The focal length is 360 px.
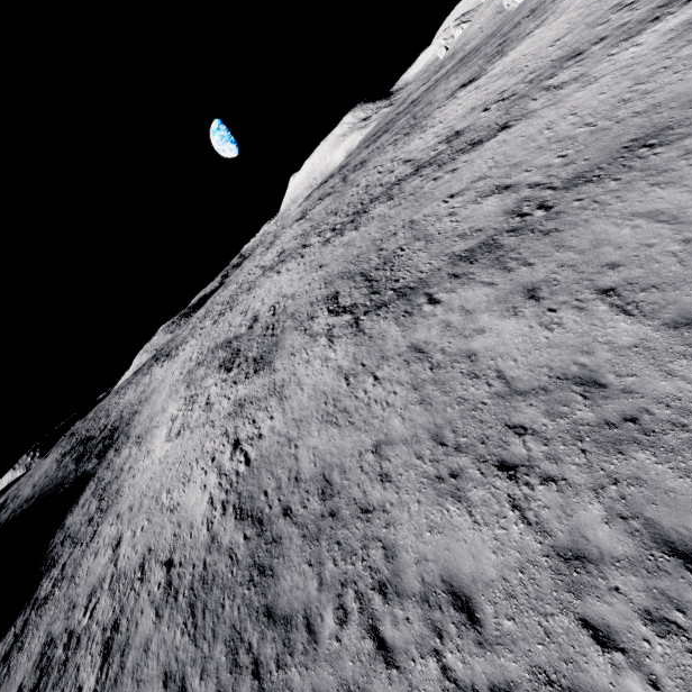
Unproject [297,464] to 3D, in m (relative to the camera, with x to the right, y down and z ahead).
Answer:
(-1.90, 4.62, 14.09)

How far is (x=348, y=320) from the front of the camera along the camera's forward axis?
19.5m

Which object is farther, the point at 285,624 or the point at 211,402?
the point at 211,402

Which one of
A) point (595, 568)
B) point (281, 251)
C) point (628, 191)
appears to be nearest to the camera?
point (595, 568)

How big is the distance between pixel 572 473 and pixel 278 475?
10410 mm

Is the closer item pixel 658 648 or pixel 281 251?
pixel 658 648

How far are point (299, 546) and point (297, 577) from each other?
888 mm

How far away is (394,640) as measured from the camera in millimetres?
7811

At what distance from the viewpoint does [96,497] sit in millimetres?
32751

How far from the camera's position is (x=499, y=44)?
40087mm

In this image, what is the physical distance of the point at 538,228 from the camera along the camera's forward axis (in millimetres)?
13838

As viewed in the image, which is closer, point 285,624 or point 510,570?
point 510,570

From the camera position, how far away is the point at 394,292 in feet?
59.6

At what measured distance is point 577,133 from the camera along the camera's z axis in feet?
53.4

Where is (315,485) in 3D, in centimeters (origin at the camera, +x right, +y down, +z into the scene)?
(-108, 488, 1261)

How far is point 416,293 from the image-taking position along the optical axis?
657 inches

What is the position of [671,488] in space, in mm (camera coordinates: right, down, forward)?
(5938, 2591, 6550)

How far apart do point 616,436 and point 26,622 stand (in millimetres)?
32945

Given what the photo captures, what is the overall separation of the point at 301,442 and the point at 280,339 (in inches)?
446

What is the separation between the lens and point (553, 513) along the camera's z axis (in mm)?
7468

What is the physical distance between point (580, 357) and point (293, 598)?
10.2 m

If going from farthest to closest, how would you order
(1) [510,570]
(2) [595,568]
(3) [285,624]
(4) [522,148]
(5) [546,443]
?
(4) [522,148] → (3) [285,624] → (5) [546,443] → (1) [510,570] → (2) [595,568]

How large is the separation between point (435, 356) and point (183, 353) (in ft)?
170
